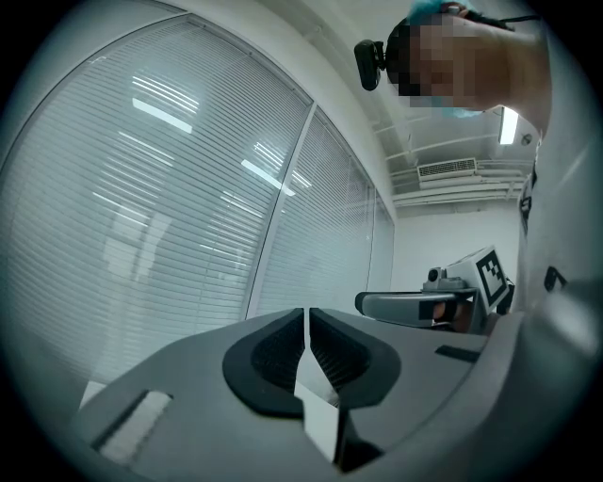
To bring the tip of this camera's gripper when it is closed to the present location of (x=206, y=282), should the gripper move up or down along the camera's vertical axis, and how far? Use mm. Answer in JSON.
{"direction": "down", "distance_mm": 76}

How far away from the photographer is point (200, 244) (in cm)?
36.4

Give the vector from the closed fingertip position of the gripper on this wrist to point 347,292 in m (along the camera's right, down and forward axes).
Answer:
(0.304, 0.311, 0.829)

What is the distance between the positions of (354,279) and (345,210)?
51.4cm

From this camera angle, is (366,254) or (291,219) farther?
(366,254)

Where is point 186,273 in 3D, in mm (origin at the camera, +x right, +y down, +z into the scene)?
(-331, 94, 333)

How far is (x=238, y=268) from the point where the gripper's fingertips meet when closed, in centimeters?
40.7

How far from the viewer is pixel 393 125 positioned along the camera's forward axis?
5.013ft

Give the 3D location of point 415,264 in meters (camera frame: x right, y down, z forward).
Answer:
(1.796, 0.375, 1.891)

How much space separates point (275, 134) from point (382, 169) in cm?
185.6

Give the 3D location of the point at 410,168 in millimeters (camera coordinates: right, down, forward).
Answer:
(1941, -1294, 2044)

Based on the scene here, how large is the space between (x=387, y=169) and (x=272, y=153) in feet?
7.689

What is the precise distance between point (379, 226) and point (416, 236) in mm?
1203

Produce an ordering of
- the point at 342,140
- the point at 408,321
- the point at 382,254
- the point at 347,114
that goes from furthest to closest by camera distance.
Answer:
the point at 382,254 → the point at 347,114 → the point at 342,140 → the point at 408,321

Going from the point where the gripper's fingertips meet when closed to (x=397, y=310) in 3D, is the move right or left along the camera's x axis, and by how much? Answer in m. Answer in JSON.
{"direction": "right", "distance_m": 0.079}

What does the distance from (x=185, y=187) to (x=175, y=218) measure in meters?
0.094

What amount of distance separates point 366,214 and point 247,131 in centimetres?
112.4

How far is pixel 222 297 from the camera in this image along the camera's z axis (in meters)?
0.406

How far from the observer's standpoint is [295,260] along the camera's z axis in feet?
2.021

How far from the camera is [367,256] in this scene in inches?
47.66

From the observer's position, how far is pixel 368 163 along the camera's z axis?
1395 millimetres

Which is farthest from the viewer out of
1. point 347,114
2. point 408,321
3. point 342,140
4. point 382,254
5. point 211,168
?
point 382,254

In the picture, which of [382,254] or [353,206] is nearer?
[353,206]

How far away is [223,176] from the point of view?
16.00 inches

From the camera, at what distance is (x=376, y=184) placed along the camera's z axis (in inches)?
58.98

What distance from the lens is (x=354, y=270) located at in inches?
40.15
